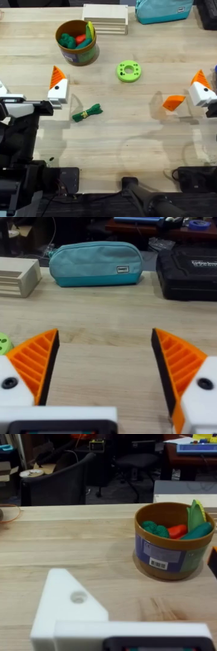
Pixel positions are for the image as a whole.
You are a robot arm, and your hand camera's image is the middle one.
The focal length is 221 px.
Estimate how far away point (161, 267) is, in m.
0.55
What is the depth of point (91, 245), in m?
0.54
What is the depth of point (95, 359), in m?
0.38
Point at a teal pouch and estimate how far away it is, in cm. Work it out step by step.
Location: (96, 263)
Endpoints: (49, 265), (143, 261)
Size in pixels = √((143 - 49)² + (265 - 261)²) = 94 px
Physical size ≈ 23.8 cm
Distance = focal length × physical size / size in pixels = 221 × 23.8 / 94 = 56.0 cm
